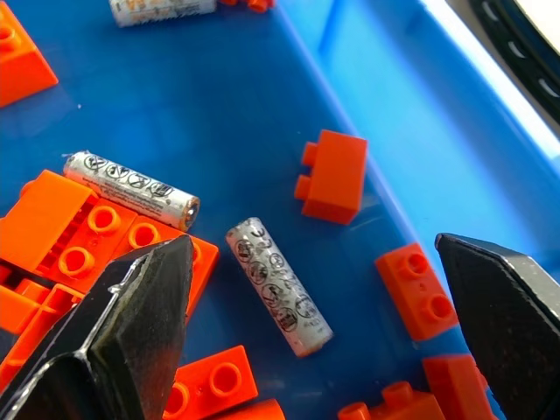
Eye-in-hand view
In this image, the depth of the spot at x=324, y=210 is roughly 12.8cm.
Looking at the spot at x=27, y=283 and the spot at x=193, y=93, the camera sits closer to the spot at x=27, y=283.
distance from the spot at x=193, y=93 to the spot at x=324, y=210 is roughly 8.0cm
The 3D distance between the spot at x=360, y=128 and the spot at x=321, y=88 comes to 2.7cm.
